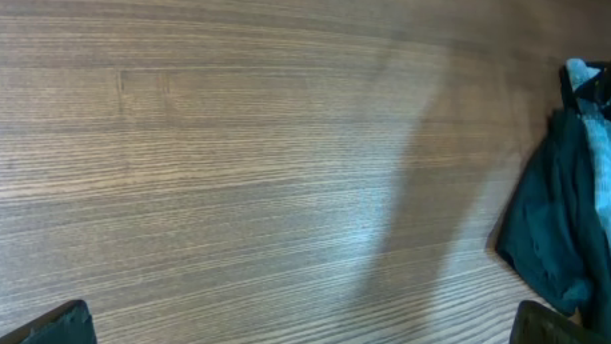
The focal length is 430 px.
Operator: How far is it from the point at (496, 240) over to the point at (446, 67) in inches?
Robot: Around 8.4 in
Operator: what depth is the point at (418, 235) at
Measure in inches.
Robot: Around 17.6 in
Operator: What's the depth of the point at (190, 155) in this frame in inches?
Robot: Around 14.1 in
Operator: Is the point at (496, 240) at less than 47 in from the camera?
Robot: Yes
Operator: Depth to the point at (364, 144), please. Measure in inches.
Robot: Around 17.3 in
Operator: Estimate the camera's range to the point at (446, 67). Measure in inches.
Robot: Around 20.5 in
